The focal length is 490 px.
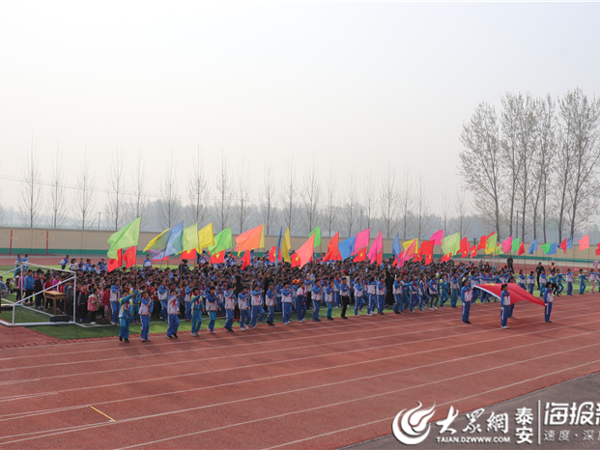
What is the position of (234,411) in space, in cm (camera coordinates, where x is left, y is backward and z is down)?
(124, -935, 355)

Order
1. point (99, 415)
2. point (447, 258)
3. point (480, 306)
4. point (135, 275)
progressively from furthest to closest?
point (447, 258) → point (480, 306) → point (135, 275) → point (99, 415)

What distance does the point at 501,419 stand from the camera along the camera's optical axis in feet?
29.6

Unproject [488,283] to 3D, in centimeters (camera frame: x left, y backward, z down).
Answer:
(-950, -2448, 295)

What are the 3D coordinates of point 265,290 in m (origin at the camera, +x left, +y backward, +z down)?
(1.50, -21.38, 2.84)

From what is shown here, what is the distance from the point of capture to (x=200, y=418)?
898 centimetres

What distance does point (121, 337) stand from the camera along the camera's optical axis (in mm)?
15008

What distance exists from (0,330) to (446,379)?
540 inches

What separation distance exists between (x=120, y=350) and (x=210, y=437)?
6.78 m

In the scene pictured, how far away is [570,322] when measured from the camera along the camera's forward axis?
21513mm

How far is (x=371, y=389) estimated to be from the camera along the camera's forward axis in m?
10.9

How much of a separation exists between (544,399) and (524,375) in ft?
6.99

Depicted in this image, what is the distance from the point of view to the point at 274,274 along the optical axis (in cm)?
2165

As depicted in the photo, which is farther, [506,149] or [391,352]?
[506,149]

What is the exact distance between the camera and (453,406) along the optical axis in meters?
9.93

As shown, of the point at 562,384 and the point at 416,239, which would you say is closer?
the point at 562,384

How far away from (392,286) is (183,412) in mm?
16196

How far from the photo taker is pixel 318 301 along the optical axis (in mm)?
20469

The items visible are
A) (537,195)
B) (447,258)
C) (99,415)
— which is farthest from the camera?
(537,195)

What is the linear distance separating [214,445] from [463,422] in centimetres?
450

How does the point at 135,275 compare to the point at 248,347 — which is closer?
the point at 248,347

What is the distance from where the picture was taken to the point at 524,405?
32.6 ft

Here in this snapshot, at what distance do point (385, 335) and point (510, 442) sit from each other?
30.4ft
